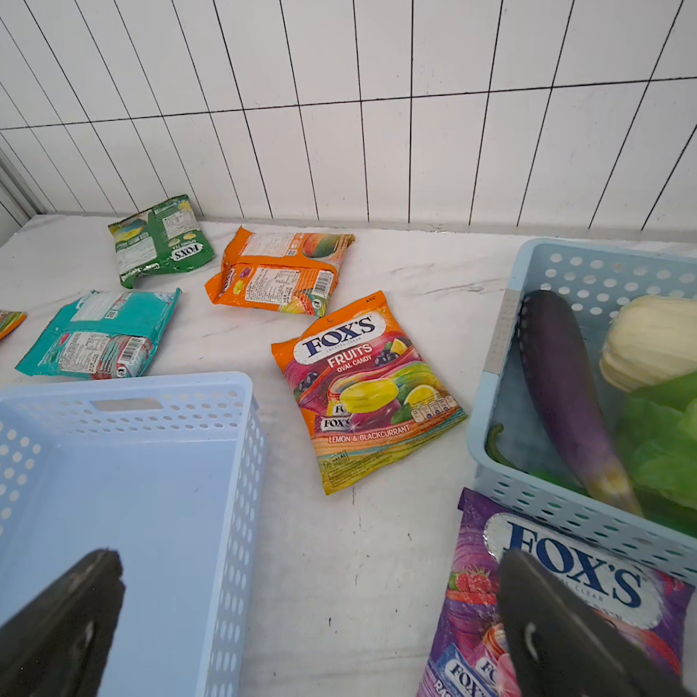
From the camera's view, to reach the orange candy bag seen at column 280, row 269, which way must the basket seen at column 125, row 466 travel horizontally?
Right
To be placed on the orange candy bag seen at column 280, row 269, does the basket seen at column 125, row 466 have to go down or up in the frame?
Up
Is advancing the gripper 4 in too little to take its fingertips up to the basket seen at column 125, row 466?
Yes
